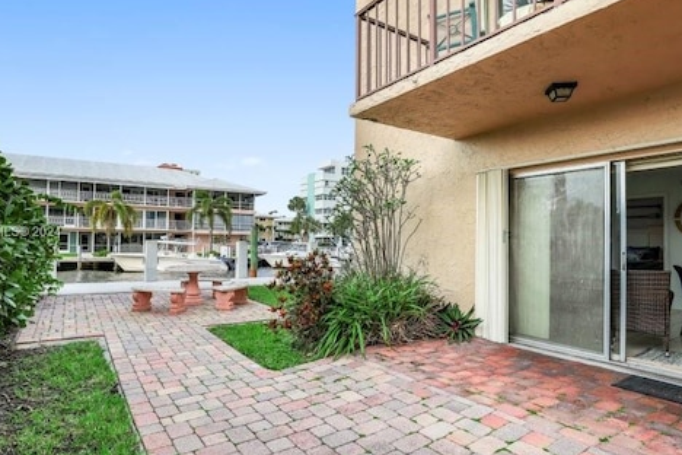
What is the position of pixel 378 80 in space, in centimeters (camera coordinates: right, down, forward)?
(46, -182, 508)

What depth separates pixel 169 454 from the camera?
2639 millimetres

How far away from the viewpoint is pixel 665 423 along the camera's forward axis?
3135 mm

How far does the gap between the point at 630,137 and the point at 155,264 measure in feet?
38.8

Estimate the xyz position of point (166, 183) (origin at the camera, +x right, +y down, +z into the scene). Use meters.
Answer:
(-19.17, -4.84, 44.48)

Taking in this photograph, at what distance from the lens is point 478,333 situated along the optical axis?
19.0ft

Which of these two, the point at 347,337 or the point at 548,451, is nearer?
the point at 548,451

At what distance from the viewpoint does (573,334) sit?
4.95 metres

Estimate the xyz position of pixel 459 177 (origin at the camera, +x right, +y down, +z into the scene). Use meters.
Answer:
(1.82, -0.76, 6.25)

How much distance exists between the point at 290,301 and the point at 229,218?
115ft

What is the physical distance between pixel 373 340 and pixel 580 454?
2858 mm

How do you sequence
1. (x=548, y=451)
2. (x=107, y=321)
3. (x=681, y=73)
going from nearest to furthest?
(x=548, y=451) → (x=681, y=73) → (x=107, y=321)

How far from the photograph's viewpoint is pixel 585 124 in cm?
475

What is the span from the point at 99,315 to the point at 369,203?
516 cm

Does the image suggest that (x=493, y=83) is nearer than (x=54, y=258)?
Yes

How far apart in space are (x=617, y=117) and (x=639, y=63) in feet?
3.38

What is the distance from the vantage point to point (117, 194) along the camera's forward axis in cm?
3479

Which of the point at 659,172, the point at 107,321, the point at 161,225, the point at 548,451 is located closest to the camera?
the point at 548,451

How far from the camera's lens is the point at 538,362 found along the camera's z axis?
4.70 meters

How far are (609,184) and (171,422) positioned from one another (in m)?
5.03

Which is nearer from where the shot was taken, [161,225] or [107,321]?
[107,321]

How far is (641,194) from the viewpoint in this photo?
8.99 meters

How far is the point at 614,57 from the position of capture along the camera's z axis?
348cm
